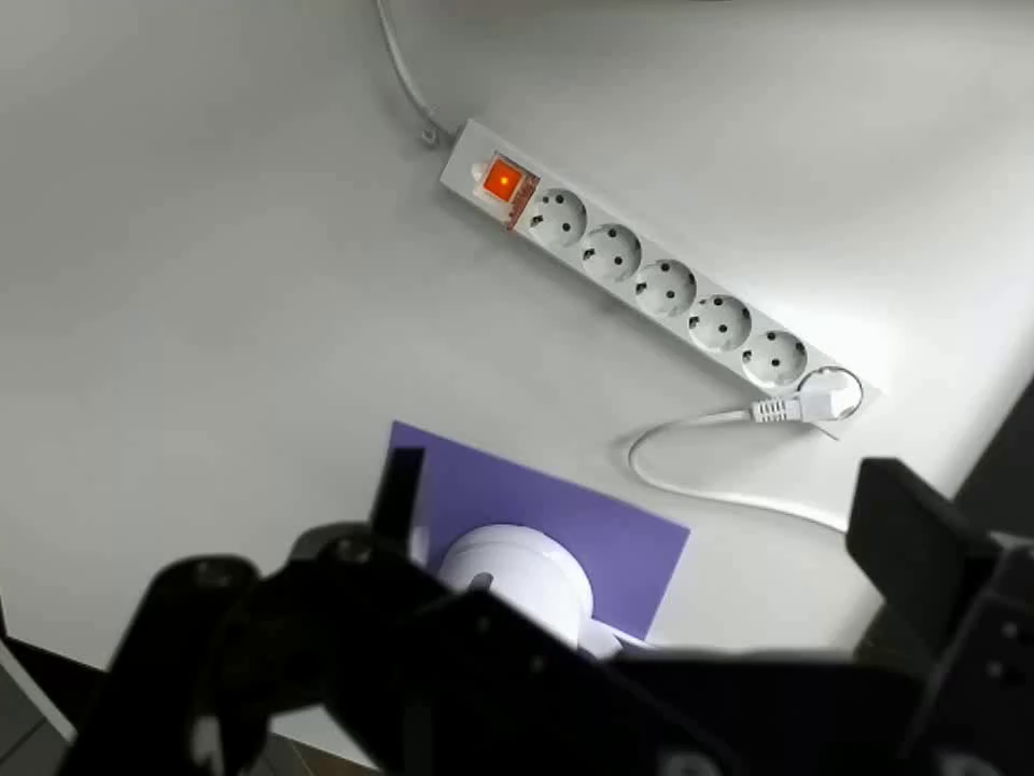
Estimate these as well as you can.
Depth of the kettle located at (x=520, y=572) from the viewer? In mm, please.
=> About 622 millimetres.
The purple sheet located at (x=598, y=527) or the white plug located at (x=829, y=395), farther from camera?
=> The purple sheet.
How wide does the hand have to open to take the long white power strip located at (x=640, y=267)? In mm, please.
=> About 44 millimetres.
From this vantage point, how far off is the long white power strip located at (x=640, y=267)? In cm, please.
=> About 52.0 centimetres.
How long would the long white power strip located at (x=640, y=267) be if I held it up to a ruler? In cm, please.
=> About 27.8 centimetres.
